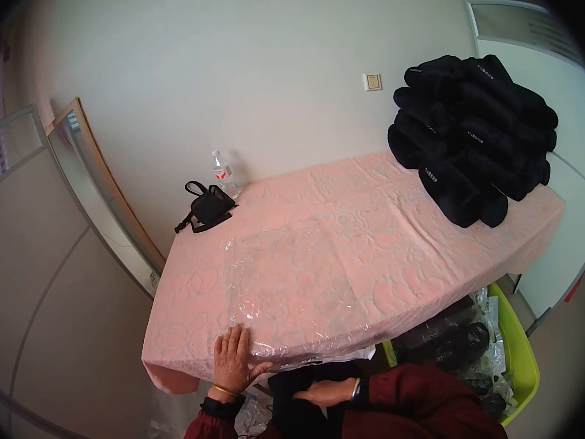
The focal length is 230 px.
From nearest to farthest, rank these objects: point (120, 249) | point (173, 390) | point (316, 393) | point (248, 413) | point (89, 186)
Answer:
point (316, 393), point (173, 390), point (248, 413), point (89, 186), point (120, 249)

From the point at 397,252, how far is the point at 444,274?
143 mm

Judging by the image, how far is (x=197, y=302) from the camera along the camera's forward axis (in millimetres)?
532

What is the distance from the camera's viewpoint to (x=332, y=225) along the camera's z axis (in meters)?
0.676

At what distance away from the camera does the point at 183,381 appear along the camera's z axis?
1.598ft

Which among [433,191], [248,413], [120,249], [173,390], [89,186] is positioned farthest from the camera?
[120,249]

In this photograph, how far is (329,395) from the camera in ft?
1.213

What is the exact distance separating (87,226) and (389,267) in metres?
1.271

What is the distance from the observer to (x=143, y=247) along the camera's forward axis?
1.058 m

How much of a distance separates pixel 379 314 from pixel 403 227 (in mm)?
290

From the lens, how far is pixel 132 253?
4.457 feet

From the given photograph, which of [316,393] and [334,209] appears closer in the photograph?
[316,393]

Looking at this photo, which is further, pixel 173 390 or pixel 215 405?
pixel 173 390

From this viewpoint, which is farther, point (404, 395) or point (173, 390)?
point (173, 390)

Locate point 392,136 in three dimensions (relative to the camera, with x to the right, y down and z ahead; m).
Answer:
(0.469, -0.388, 0.922)

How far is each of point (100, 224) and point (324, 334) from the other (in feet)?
4.669

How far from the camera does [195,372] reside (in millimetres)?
460

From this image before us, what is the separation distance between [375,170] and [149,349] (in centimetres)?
101.3

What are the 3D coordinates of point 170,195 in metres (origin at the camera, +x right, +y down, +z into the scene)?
(-0.936, -0.193, 1.544)

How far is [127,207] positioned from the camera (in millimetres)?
954

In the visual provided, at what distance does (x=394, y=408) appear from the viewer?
0.269 m

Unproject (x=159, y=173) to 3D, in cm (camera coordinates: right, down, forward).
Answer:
(-102.1, -37.0, 149.7)

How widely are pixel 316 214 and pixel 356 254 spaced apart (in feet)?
0.709
